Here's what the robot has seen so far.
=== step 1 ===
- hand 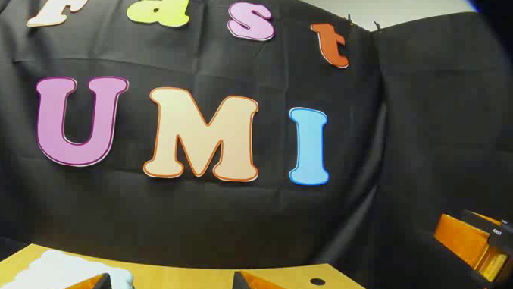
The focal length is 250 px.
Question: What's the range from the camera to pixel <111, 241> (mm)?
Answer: 484

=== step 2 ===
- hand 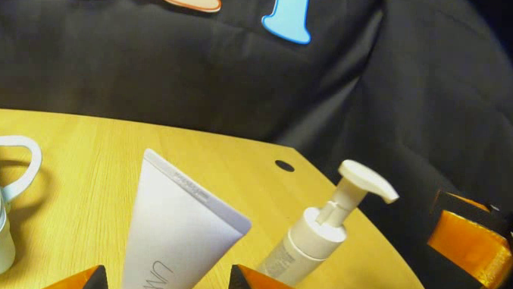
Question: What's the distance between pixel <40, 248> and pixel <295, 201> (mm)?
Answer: 432

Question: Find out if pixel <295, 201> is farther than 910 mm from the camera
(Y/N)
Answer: N.

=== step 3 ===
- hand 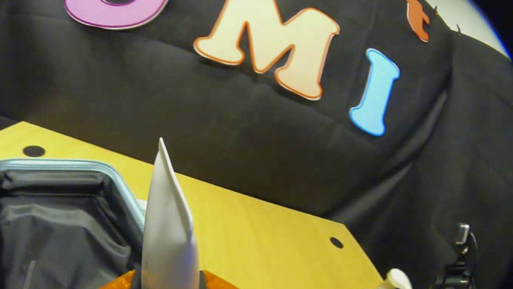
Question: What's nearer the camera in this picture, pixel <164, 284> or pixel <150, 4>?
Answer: pixel <164, 284>

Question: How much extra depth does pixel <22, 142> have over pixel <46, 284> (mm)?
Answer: 213

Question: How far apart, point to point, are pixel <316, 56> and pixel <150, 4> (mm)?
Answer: 413

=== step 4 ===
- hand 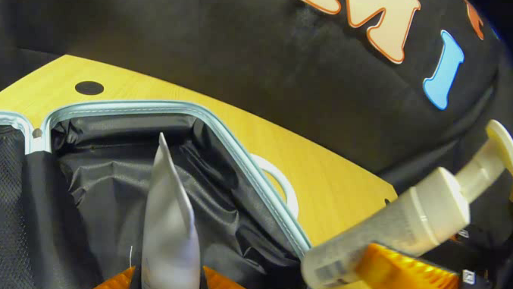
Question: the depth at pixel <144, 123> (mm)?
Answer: 279

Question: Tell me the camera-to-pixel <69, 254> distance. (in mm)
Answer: 116

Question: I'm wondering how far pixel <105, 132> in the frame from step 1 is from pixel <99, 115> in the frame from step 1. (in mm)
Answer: 53

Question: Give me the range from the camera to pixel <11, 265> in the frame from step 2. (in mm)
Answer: 99

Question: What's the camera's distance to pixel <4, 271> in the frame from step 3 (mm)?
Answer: 120

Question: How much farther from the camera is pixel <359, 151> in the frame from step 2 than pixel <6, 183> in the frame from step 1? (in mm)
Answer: 404

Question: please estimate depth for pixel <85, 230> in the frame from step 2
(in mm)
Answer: 196

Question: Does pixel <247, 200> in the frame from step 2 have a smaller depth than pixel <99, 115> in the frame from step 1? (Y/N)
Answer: Y.

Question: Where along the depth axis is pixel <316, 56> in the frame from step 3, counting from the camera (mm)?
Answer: 578

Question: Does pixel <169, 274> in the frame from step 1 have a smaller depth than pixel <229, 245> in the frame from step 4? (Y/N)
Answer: N.

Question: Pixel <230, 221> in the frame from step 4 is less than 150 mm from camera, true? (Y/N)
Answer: N.

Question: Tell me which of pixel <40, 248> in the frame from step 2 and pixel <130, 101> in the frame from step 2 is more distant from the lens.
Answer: pixel <130, 101> in the frame from step 2

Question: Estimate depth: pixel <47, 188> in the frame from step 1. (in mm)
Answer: 431

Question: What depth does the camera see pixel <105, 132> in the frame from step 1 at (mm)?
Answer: 495

